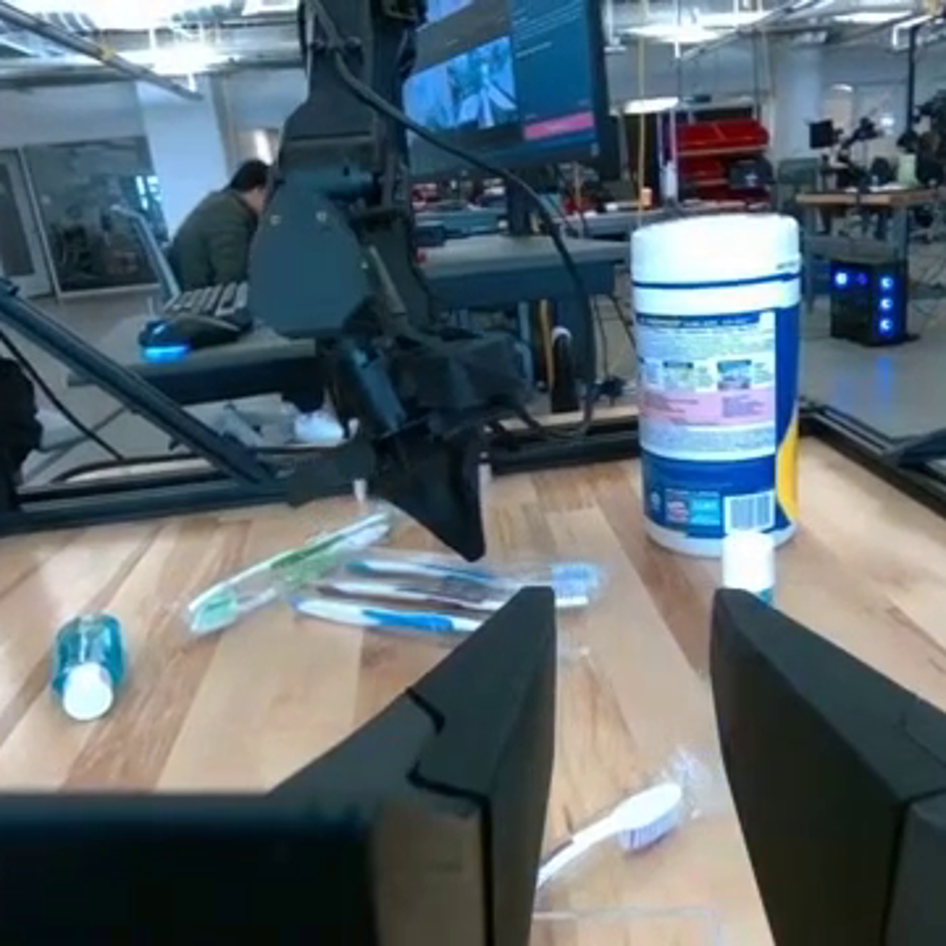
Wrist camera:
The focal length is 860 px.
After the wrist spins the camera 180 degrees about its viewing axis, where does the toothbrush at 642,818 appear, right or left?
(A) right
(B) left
B
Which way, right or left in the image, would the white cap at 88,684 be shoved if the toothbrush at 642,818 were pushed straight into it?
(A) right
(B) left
B
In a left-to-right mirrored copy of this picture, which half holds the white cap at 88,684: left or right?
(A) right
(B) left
A
